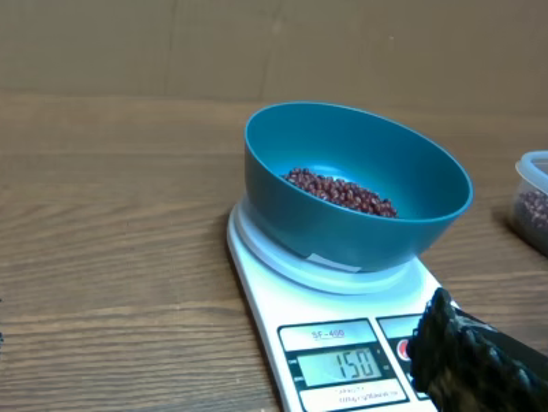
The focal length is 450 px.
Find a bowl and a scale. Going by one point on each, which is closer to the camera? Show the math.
Bowl: at (330, 138), depth ≈ 40.8 cm
Scale: at (336, 315), depth ≈ 29.7 cm
Compare the depths: 29.7 < 40.8
Answer: scale
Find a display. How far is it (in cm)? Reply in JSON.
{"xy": [339, 366], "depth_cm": 26.9}
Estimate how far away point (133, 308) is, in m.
0.30
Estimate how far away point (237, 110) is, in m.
0.63
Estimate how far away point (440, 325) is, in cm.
9.1
